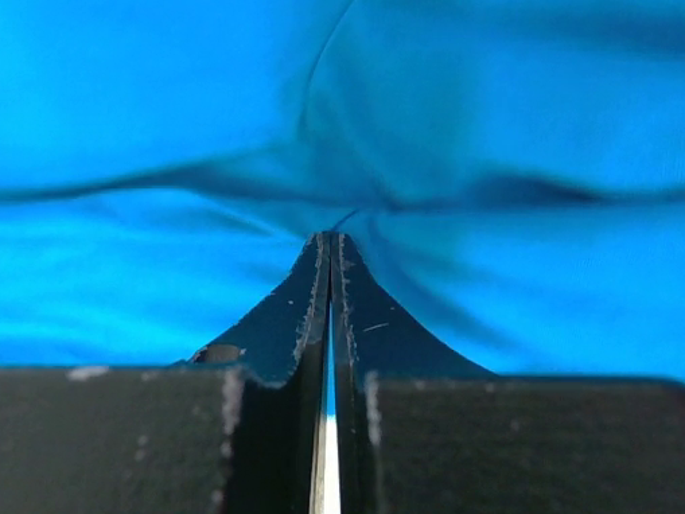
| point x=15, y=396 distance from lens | 35 mm |
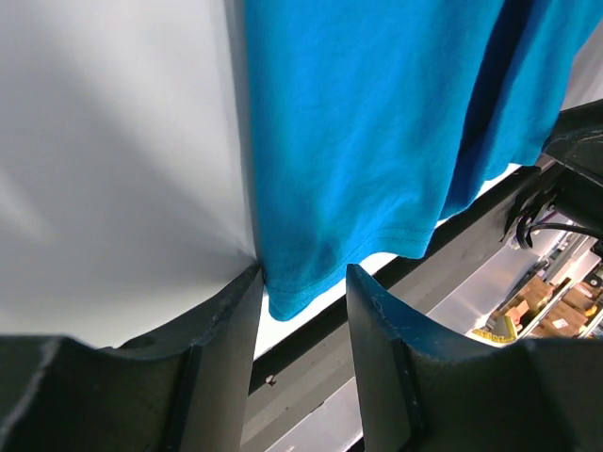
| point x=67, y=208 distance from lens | 83 mm |
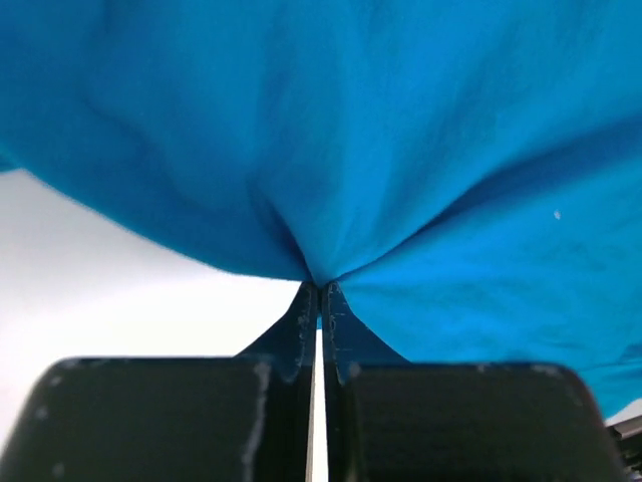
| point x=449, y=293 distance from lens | 202 mm |
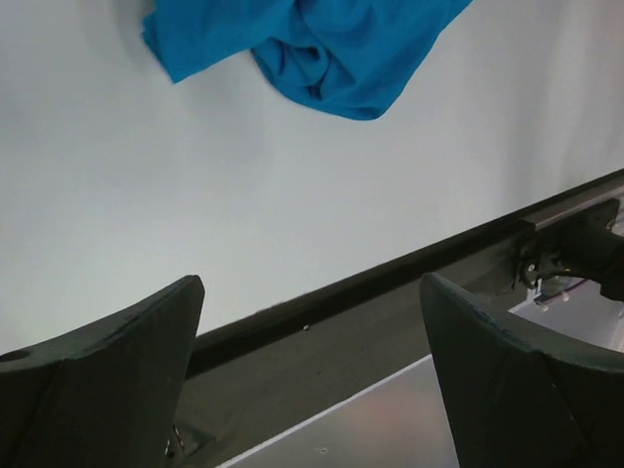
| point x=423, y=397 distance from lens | 503 mm |
